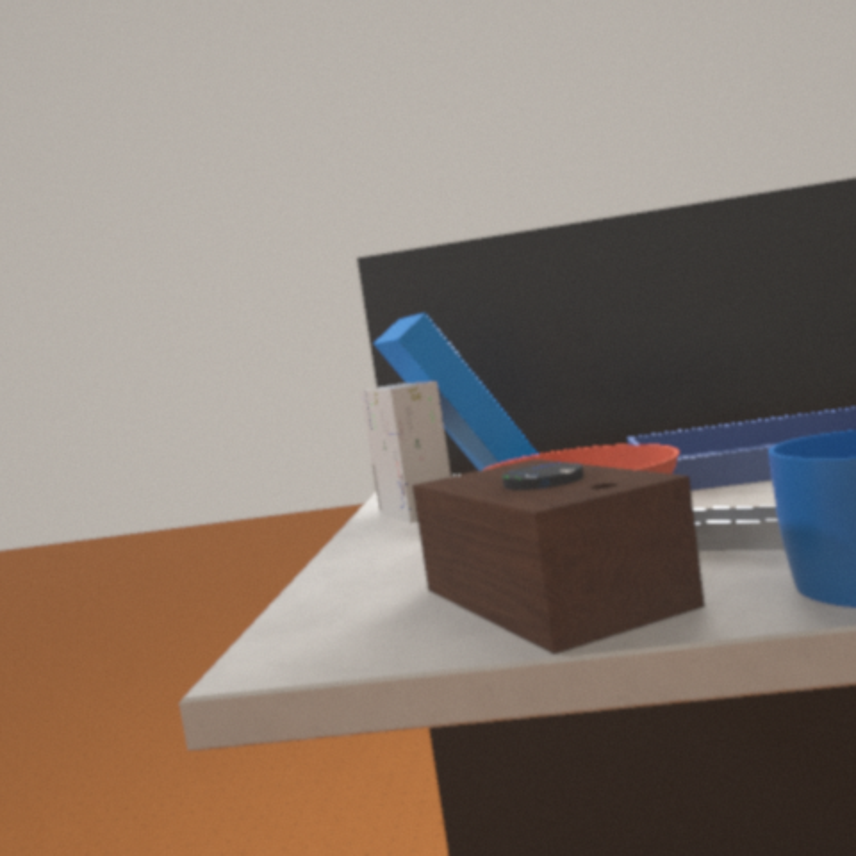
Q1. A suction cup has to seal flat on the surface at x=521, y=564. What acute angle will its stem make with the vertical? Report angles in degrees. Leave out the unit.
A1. 90

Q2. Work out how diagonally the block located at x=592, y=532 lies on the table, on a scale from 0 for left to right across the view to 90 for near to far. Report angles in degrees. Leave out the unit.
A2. 67

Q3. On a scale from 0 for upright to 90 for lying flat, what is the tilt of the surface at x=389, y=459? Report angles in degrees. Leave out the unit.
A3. 0

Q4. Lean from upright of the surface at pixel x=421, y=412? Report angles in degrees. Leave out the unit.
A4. 0

